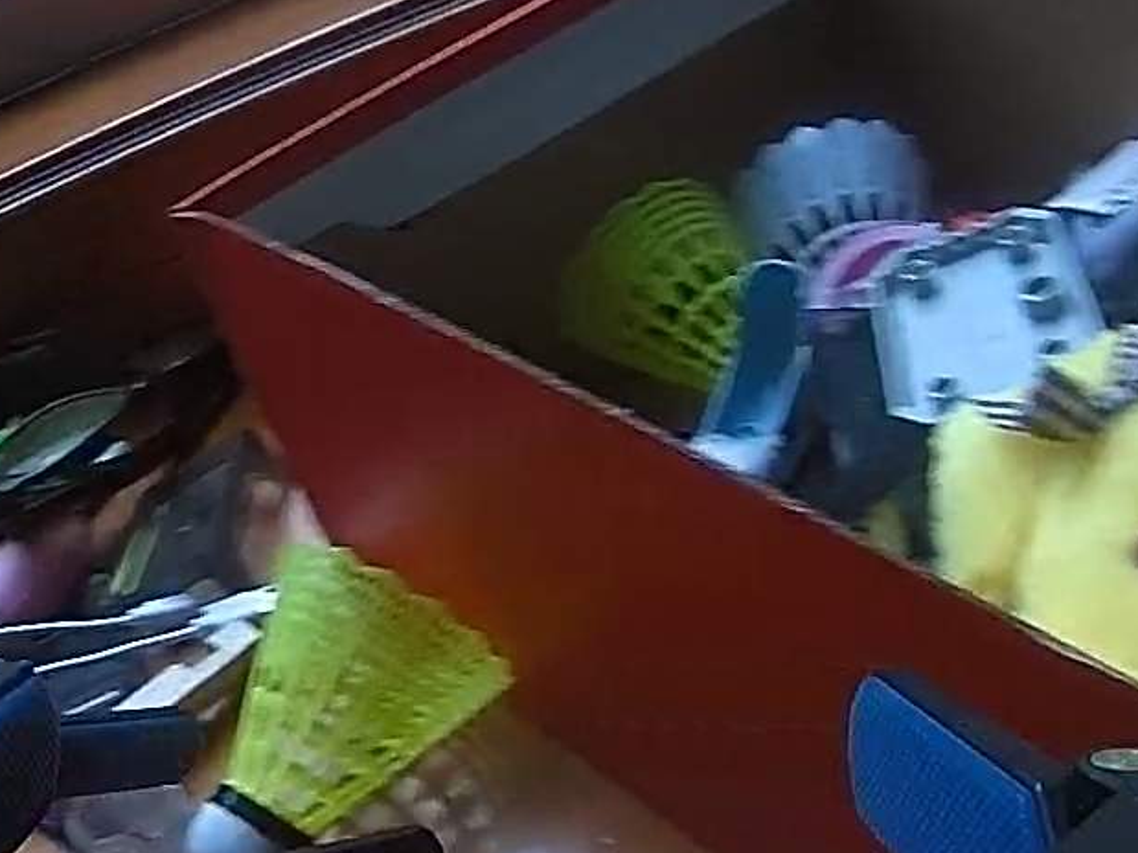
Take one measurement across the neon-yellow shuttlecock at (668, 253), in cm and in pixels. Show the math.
Physical size ≈ 5.9 cm
Endpoints: (630, 368), (692, 182)
Size in the image = √((692 - 630)² + (368 - 182)²) = 196 px
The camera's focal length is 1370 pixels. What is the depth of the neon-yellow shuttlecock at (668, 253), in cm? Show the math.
Depth = focal length × physical size / size in the image = 1370 × 5.9 / 196 = 41.2 cm
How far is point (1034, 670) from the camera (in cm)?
15.2
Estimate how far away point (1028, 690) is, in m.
0.154
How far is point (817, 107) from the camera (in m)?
0.446
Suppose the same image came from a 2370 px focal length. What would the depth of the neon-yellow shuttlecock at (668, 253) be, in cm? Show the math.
Depth = focal length × physical size / size in the image = 2370 × 5.9 / 196 = 71.3 cm
